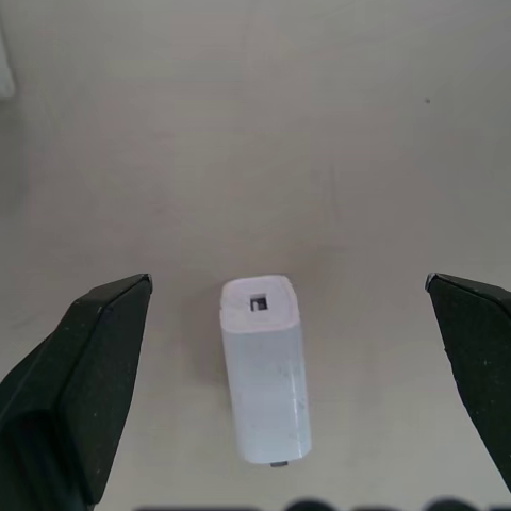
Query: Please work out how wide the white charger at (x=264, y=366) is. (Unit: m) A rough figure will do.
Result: ~0.02 meters
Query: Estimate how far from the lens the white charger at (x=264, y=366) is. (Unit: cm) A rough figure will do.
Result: ~12 centimeters
